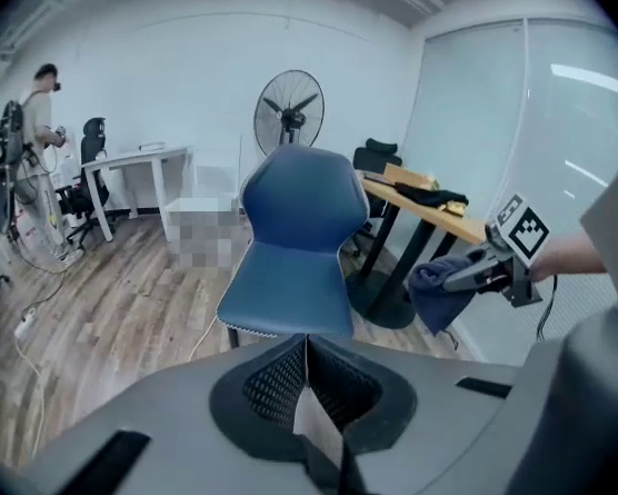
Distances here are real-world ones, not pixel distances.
What is the distance between the spot at pixel (385, 226) and the spot at pixel (328, 243), measured point to point?
roughly 23.8 inches
What depth would a depth sensor at the camera report for the spot at pixel (386, 125)?
roughly 60.2 inches
Work out how far the spot at pixel (328, 243) is from the camera's viewpoint.
roughly 26.5 inches
How far into the scene is the spot at pixel (177, 244), counting from the camera?
roughly 38.5 inches
What's the as-the-crow-flies distance from the spot at pixel (177, 244) to the spot at pixel (223, 184)?
roughly 22.2 inches
The spot at pixel (385, 226) or the spot at pixel (326, 148), which one's closer?
the spot at pixel (385, 226)
Distance from the spot at pixel (326, 148) to the spot at pixel (386, 125)?
roughly 29.0 inches
Are the camera and the spot at pixel (223, 184) less than 67 inches apart? True or false?
true
